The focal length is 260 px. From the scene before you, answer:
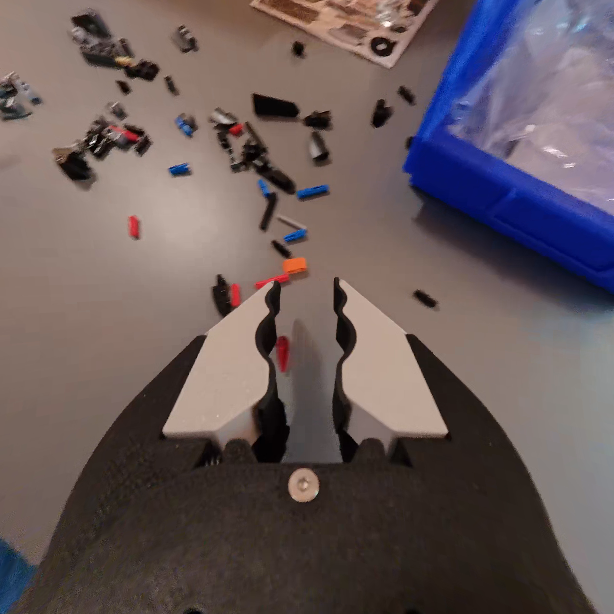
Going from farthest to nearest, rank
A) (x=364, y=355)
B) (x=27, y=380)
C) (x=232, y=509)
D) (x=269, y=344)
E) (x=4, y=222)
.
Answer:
(x=4, y=222) > (x=27, y=380) > (x=269, y=344) > (x=364, y=355) > (x=232, y=509)

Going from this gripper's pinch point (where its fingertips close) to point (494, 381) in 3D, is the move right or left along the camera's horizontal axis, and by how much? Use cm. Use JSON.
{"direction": "right", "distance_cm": 12.2}

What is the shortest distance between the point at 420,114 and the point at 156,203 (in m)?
0.230

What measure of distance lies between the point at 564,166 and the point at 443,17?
0.229 metres

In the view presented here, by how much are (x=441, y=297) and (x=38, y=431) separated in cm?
26.7

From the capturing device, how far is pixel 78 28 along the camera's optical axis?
0.223 metres

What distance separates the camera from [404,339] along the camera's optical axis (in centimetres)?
9.2

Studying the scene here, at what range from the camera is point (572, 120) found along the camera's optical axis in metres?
0.142

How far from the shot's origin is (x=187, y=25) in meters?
0.239

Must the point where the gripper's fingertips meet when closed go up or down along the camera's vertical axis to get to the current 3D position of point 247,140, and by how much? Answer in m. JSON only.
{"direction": "up", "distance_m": 0.116}

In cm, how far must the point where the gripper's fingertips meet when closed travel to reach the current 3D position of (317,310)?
3.0

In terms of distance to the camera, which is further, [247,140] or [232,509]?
[247,140]

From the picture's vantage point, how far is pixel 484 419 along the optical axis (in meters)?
0.066

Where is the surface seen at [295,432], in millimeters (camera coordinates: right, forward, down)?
(-7, 157, 77)

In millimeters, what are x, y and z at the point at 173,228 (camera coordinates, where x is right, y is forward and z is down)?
(-98, 188, -58)

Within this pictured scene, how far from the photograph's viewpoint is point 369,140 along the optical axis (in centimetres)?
21.3

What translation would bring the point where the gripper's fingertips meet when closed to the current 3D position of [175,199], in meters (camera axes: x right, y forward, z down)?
(-0.100, 0.042, -0.067)

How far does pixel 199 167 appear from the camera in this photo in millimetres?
202

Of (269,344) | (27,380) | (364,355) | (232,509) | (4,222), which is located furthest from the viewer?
(4,222)

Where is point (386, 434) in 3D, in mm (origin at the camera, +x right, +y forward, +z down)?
(20, 64, 31)

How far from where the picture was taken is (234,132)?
0.207m

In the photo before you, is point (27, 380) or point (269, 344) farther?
point (27, 380)

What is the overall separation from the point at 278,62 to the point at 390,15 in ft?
0.409

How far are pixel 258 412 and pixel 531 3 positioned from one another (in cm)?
25.1

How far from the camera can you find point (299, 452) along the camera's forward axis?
154 millimetres

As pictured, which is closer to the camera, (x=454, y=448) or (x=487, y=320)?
(x=454, y=448)

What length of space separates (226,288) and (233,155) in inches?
4.38
